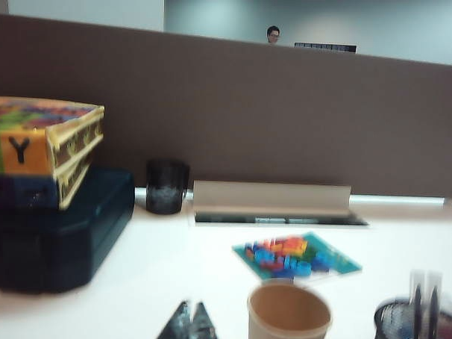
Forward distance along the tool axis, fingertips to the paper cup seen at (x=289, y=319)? The approach-axis offset between the TCP and the paper cup seen at (x=289, y=319) is 16.7 cm.
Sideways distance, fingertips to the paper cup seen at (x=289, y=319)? With respect to the gripper tips, the lateral displacement of the paper cup seen at (x=289, y=319) is 7.3 cm to the right.
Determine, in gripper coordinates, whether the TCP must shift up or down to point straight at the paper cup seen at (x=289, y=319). To aim directly at the paper cup seen at (x=289, y=319), the end effector must shift, in its own frame, down.
